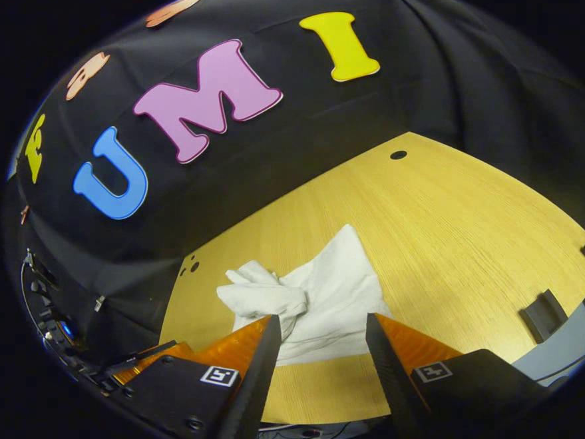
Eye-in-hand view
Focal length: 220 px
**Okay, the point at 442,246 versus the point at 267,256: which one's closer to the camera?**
point at 442,246

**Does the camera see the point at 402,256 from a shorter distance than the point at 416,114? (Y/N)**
Y.

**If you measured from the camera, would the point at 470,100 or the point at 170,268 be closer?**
point at 470,100

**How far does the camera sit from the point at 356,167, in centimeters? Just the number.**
62.0

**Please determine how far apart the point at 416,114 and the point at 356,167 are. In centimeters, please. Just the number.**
34.6

